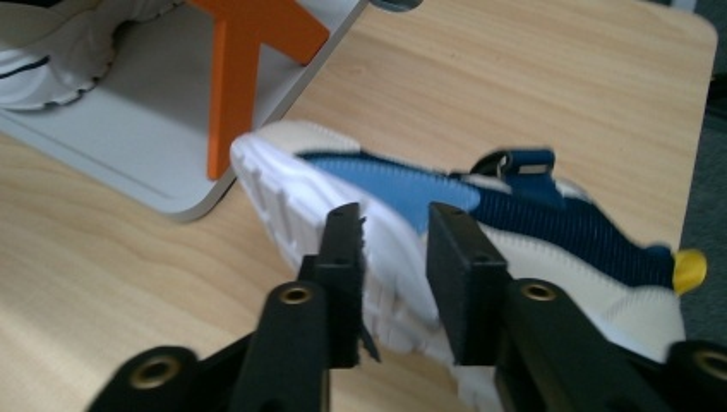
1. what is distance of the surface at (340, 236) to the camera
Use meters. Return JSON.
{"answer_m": 0.086}
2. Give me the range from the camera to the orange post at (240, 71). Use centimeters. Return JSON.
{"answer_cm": 20.5}
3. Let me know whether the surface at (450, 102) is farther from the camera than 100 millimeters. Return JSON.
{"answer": true}
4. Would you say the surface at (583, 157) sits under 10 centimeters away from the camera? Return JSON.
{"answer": false}
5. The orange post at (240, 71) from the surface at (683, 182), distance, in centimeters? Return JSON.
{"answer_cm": 28.0}
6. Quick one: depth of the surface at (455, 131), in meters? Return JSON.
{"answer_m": 0.257}
